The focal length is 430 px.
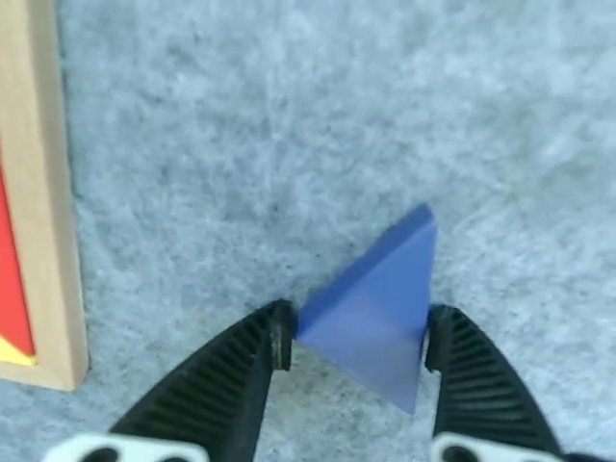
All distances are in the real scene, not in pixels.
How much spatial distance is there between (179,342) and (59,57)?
0.080 metres

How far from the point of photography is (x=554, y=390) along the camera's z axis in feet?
0.425

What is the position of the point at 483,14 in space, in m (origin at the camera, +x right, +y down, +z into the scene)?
(0.031, -0.040, 0.081)

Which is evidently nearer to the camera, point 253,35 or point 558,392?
point 253,35

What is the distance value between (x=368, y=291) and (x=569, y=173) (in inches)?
2.05

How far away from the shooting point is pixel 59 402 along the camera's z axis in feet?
0.476

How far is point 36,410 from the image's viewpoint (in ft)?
0.485

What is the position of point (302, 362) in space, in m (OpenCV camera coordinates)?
(-0.005, 0.039, 0.130)

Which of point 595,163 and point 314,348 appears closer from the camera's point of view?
point 595,163

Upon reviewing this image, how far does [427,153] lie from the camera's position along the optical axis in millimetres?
95

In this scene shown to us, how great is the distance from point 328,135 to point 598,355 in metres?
0.098

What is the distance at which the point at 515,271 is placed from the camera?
109 mm

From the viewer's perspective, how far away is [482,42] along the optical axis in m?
0.083

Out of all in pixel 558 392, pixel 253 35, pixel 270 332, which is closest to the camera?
pixel 253 35

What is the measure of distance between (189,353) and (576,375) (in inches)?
4.46

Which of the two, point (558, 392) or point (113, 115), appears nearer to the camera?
point (113, 115)

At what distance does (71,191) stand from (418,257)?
0.084 m

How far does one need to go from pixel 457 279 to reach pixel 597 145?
43mm

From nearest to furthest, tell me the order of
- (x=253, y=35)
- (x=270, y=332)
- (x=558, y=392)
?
(x=253, y=35) → (x=270, y=332) → (x=558, y=392)

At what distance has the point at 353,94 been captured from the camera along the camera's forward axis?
0.090m

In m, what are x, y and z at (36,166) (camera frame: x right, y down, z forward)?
(-0.060, -0.014, 0.092)

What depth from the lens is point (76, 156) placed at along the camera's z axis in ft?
0.329

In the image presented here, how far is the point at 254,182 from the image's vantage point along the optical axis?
0.330 feet
